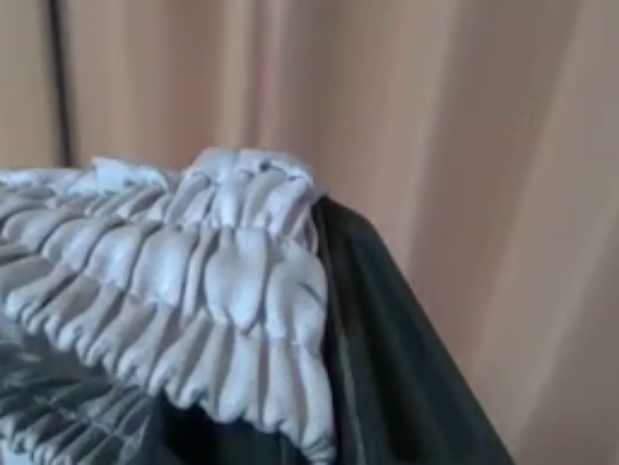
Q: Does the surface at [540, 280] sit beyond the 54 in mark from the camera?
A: nope
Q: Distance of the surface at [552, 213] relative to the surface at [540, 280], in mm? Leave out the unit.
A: 77
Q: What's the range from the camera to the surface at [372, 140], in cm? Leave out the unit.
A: 80.2
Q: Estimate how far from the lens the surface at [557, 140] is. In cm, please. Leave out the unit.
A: 69.7
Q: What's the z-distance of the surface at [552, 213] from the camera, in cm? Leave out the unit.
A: 73.1
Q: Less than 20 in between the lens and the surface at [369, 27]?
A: nope
